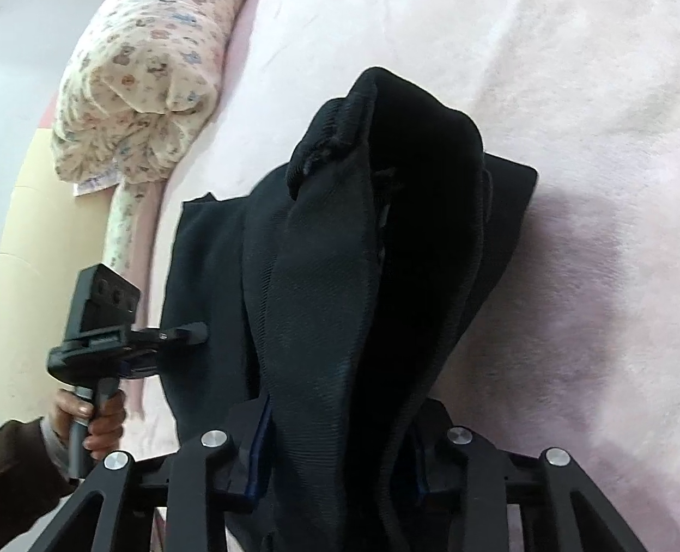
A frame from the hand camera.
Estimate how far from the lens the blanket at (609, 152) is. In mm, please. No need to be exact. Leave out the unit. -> 97
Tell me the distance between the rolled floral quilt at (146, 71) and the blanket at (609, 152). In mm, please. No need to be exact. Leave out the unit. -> 587
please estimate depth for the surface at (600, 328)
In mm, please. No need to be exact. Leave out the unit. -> 96
